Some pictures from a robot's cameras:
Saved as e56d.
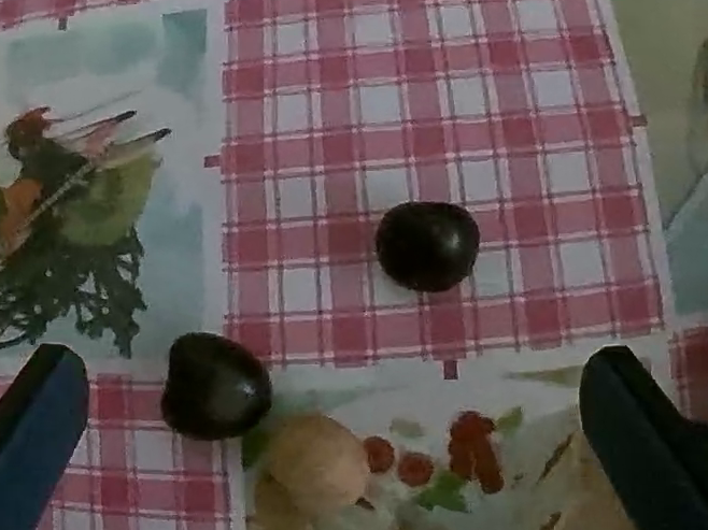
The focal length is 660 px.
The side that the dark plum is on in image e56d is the left.
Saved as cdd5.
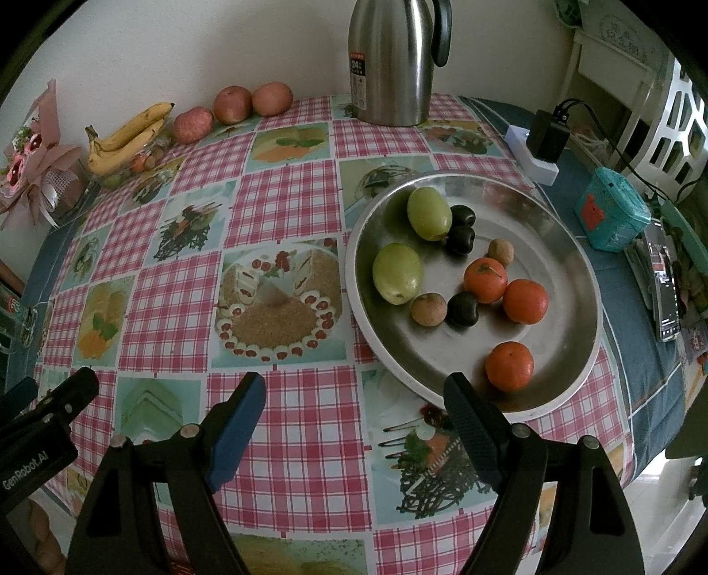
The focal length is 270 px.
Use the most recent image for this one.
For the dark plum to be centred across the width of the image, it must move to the left.
